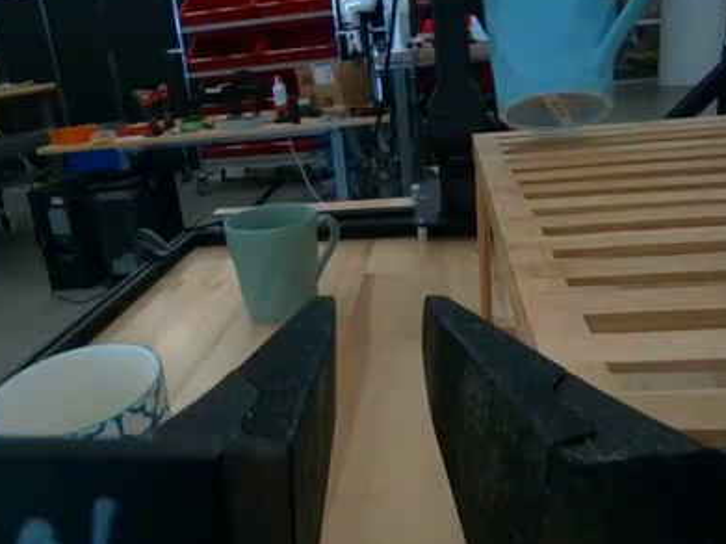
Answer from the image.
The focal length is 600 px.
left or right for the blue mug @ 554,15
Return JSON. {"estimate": "right"}
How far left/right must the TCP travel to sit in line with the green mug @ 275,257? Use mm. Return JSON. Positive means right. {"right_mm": -66}
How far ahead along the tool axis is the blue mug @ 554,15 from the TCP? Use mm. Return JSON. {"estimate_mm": 305}
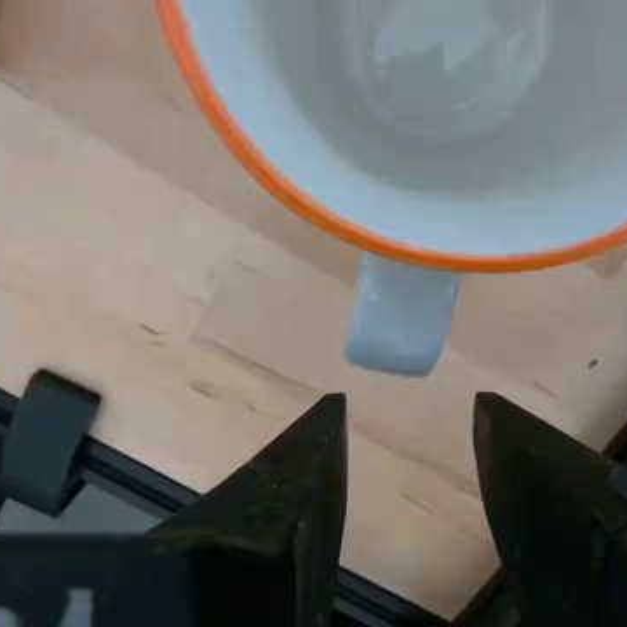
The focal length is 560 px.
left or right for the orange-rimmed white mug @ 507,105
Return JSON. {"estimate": "right"}
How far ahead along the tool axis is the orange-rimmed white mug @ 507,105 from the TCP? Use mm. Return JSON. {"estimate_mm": 81}
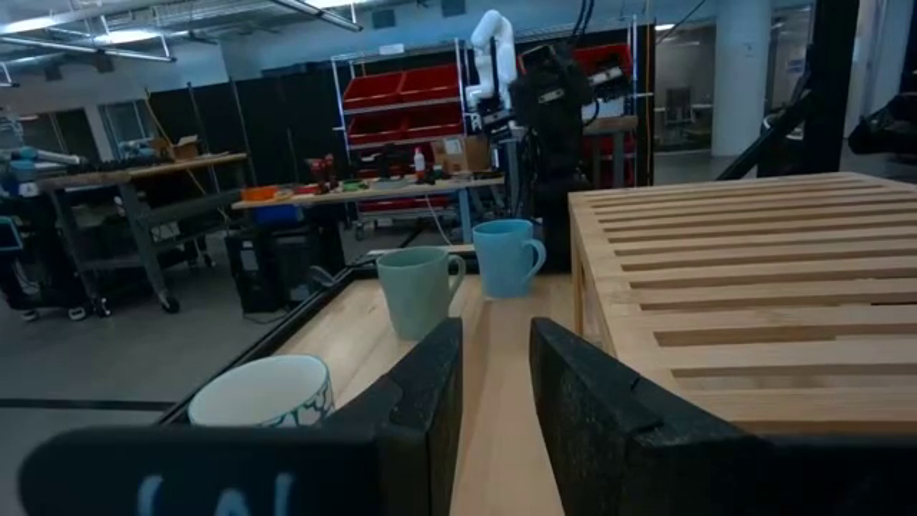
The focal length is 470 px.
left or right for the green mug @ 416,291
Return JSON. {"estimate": "left"}
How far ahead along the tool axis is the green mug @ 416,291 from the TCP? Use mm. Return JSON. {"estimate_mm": 409}
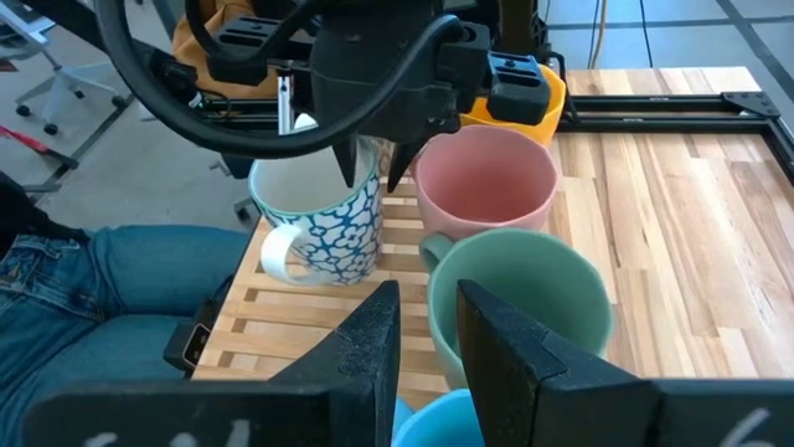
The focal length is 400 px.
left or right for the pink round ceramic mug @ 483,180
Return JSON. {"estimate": "right"}
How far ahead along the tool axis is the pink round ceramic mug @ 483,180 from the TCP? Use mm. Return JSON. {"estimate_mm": 198}
